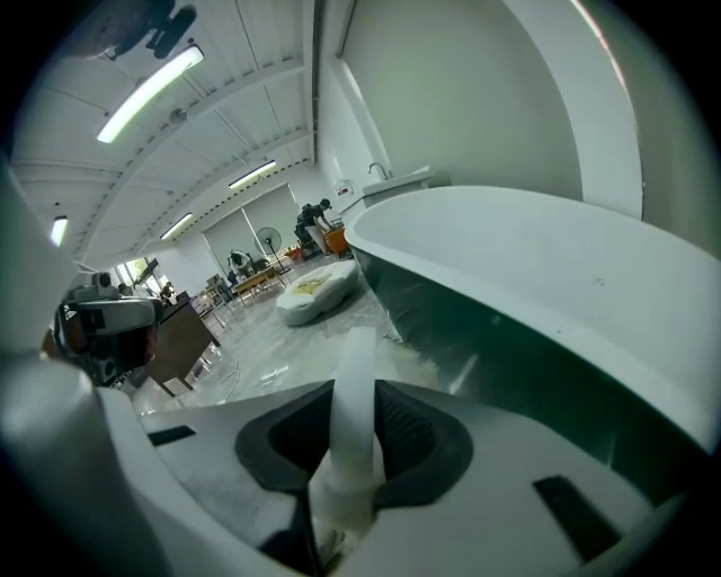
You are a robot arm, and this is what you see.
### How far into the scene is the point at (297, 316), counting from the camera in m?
1.32m

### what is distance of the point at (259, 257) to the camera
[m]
4.88m

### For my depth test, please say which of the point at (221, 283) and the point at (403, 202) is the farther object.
the point at (221, 283)

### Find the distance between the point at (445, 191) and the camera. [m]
0.65m

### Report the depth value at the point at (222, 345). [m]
1.75m

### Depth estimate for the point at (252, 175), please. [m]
2.86m

